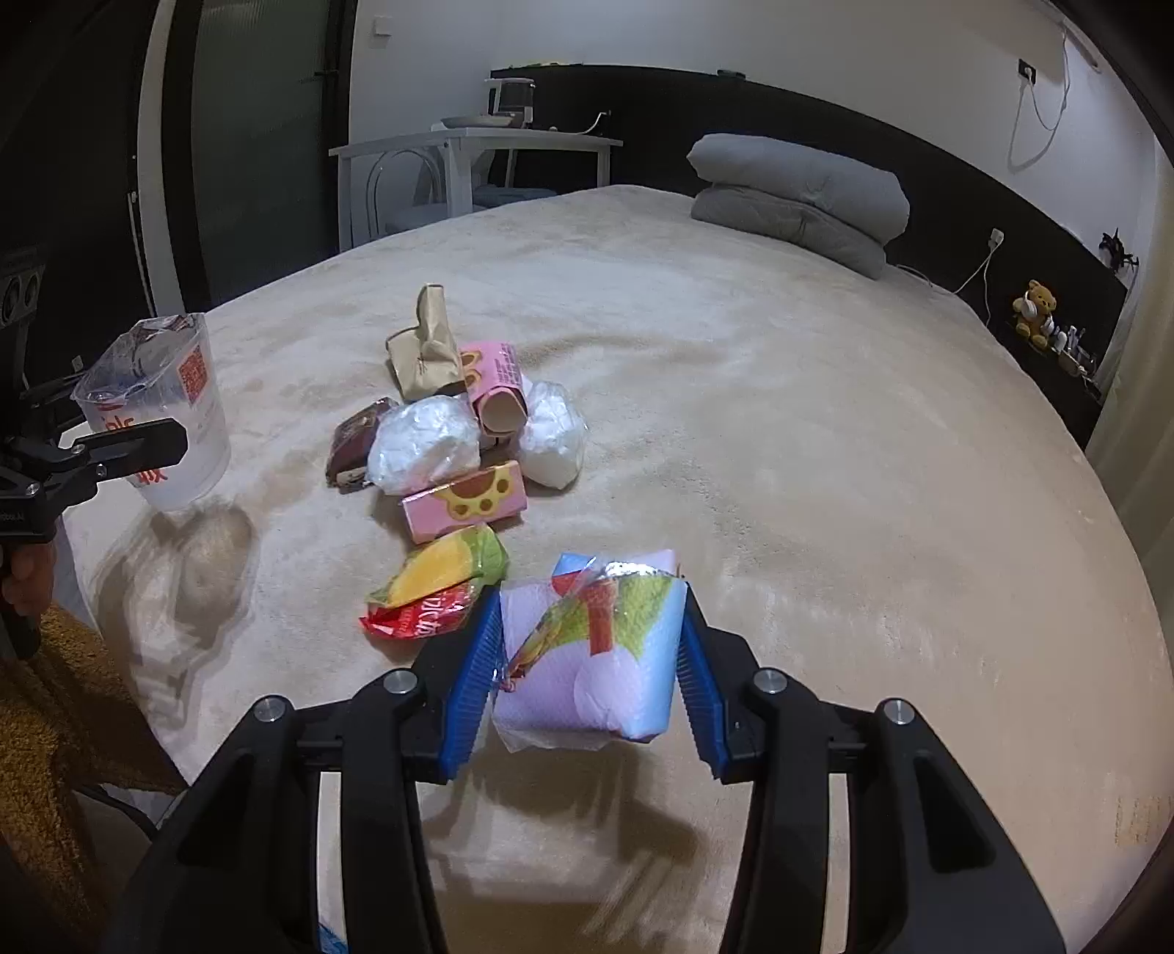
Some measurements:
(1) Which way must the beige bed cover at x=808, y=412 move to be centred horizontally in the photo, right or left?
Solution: left
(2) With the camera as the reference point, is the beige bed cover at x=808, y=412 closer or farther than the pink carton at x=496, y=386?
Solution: farther
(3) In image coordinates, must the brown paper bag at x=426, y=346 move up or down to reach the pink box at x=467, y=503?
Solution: down
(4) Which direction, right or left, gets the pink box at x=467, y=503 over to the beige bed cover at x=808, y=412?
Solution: right
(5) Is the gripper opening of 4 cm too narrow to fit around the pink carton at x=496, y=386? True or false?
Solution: False
